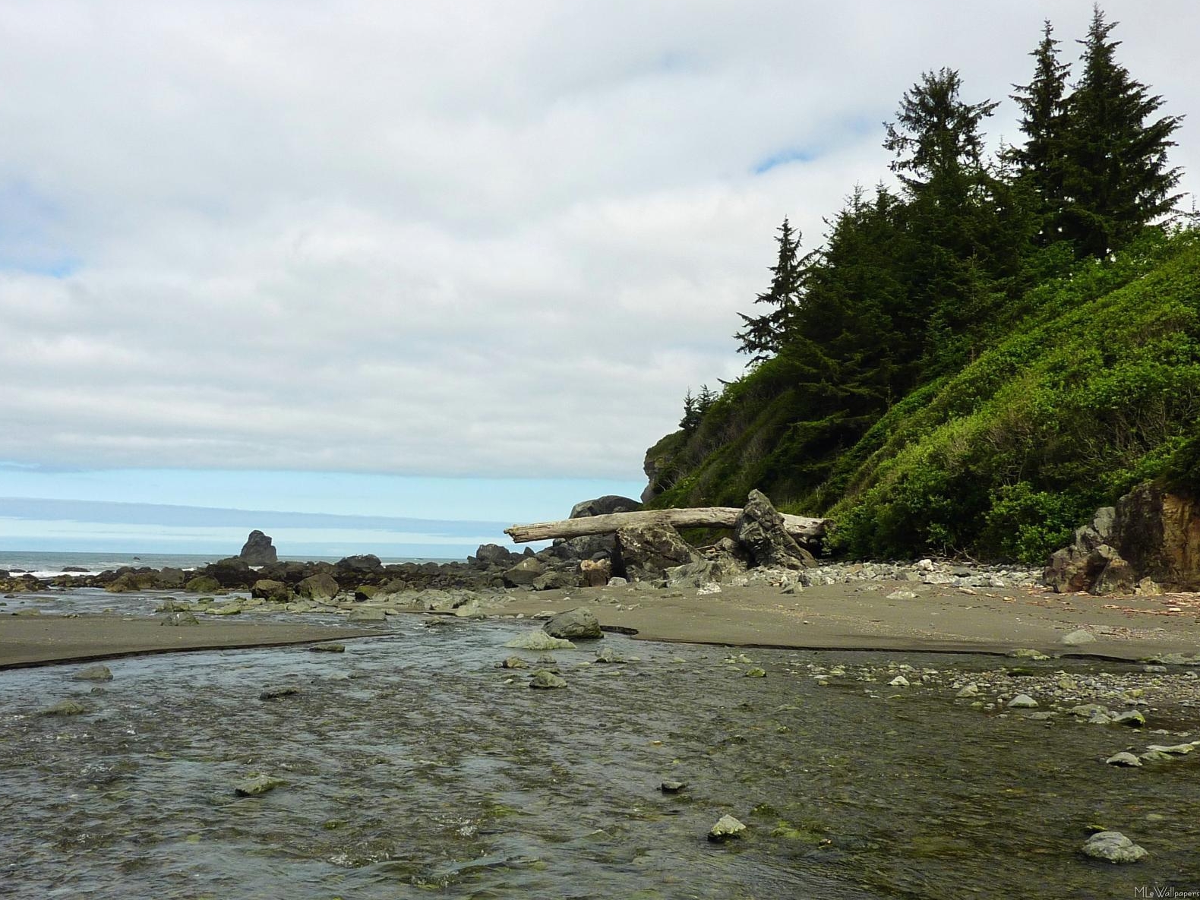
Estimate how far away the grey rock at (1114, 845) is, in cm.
397.7
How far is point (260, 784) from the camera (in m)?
5.37
